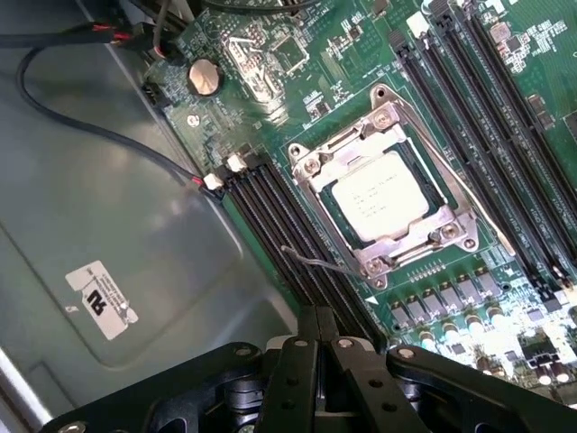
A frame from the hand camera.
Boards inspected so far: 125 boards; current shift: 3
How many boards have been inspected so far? So far, 125 boards have been inspected.
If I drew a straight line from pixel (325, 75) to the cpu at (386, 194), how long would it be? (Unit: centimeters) 7.3
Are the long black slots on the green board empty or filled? The long black slots are empty.
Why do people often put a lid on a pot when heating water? A lid keeps the heat in, so the water boils sooner.
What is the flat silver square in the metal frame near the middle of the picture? A computer processor
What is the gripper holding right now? Nothing
